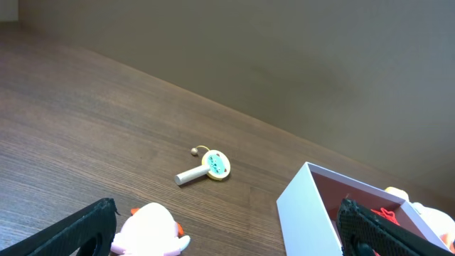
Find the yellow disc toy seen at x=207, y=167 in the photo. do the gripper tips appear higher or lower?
In the photo, the gripper tips appear lower than the yellow disc toy seen at x=207, y=167.
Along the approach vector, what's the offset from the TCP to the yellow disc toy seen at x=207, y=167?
Ignoring sideways offset, the yellow disc toy seen at x=207, y=167 is ahead of the fingertips along the gripper's axis by 8.8in.
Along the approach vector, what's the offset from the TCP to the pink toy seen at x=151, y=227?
Ignoring sideways offset, the pink toy seen at x=151, y=227 is ahead of the fingertips along the gripper's axis by 3.1in.
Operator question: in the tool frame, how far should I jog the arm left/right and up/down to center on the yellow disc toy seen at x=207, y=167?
To center the yellow disc toy seen at x=207, y=167 on the tool axis, the gripper moves 1.3in left and 5.5in down.
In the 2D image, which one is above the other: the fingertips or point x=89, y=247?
In the 2D image, the fingertips are above point x=89, y=247.
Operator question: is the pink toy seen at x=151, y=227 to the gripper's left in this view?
yes
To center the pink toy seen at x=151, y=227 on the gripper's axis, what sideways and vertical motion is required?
The alignment correction needed for the pink toy seen at x=151, y=227 in the gripper's frame is 2.8in left and 4.1in down.
